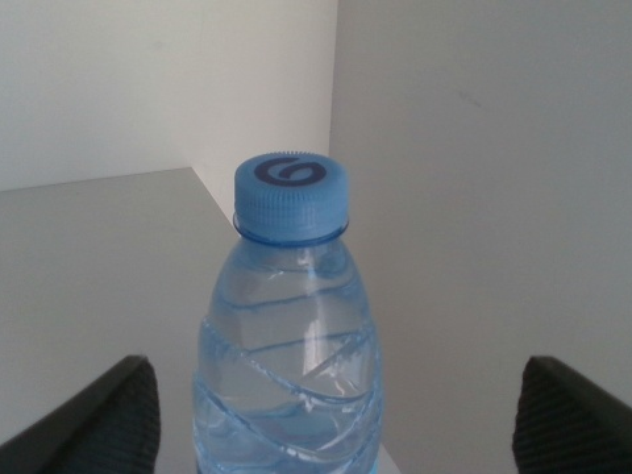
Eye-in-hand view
Input: Depth estimate for the point at [84, 371], please.
Output: 0.320 m
Input: does the point at [620, 398] sit further than 0.88 m away from the lens
(Y/N)
Output: N
Input: Camera-wise, the point at [441, 335] or the point at [614, 123], which is closer?
Output: the point at [614, 123]
Input: What distance separates the point at [273, 49] from the point at [441, 335]?
Output: 0.300 m
Input: does the point at [74, 378] sit closer to the lens than the point at [191, 267] does
(Y/N)
Output: Y
Input: How far away from the viewer does the point at [273, 49] sit?
Output: 0.551 m
Input: Determine the distance from the point at [620, 398] to the point at [74, 378].
Output: 0.322 m
Input: What's the spatial distance between the point at [614, 123] and the point at [191, 267]?
Output: 0.282 m
